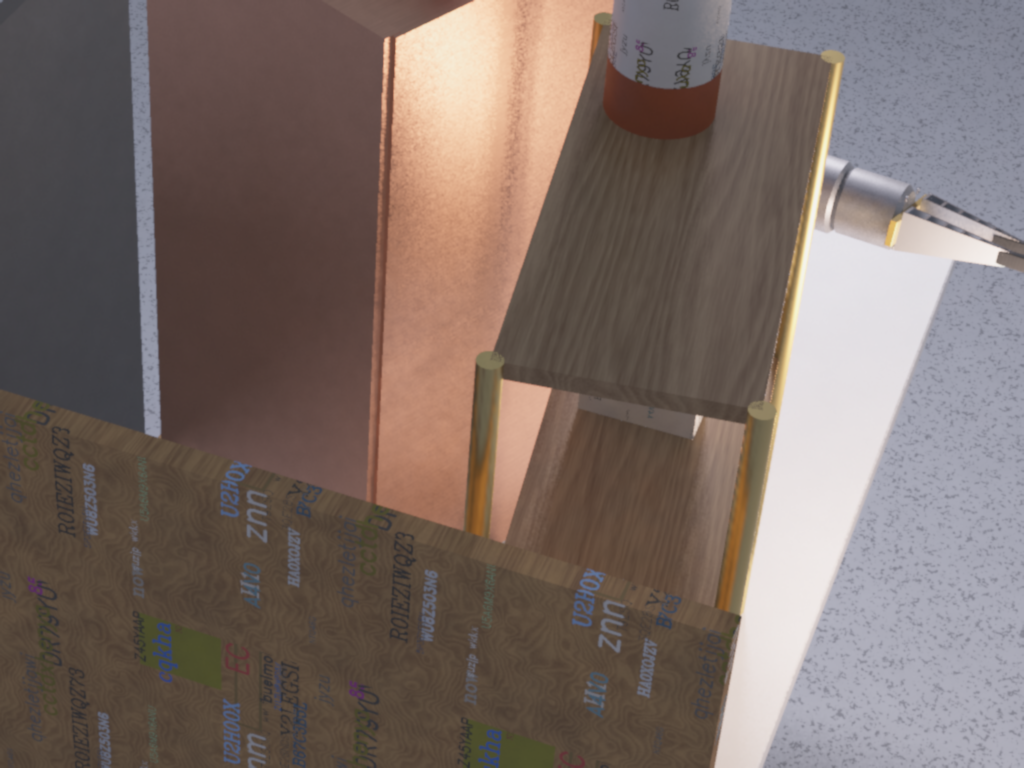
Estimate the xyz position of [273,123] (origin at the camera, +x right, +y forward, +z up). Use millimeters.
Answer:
(-173, 1798, 188)

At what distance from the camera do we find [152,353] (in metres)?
3.345

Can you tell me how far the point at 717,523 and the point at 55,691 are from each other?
473 mm

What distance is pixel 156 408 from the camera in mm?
3261

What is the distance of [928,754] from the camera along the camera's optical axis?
113.83 inches

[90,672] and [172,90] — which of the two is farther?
[172,90]

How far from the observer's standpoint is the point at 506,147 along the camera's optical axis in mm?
1823

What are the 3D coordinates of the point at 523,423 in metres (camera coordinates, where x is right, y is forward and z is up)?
(0.009, 2.043, -0.032)

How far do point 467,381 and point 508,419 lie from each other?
8.8cm

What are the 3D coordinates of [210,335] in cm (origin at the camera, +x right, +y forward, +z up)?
(-24.2, 199.4, 3.9)

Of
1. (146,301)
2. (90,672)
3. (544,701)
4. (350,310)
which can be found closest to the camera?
(544,701)

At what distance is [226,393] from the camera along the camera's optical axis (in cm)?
201.6

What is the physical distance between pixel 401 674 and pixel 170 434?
2.003 feet

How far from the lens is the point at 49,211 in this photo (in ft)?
8.770

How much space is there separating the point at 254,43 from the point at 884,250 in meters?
0.901

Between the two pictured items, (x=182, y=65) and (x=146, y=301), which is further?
(x=146, y=301)

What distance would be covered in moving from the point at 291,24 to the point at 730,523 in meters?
0.501

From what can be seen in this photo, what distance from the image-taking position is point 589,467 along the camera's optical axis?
178.2 cm

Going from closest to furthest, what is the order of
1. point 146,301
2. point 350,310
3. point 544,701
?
point 544,701 < point 350,310 < point 146,301

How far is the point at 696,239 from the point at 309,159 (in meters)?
0.357

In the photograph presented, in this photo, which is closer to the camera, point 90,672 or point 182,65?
point 90,672

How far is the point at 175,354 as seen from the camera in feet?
6.720

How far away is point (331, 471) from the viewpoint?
6.404ft
